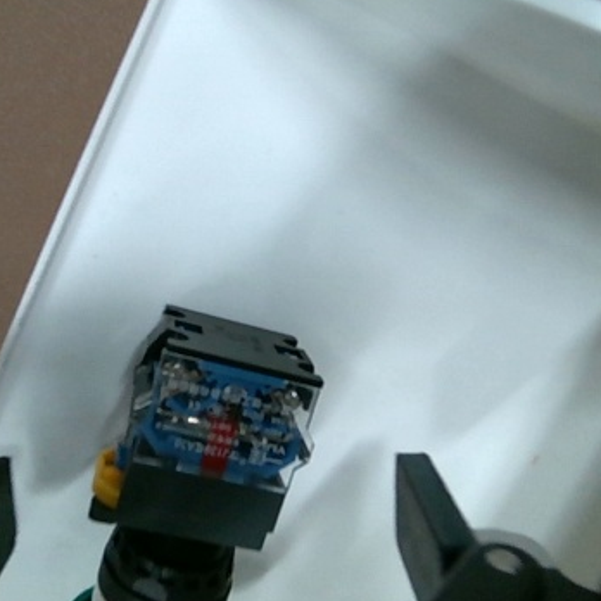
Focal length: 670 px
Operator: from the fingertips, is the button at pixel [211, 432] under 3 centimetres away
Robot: nope
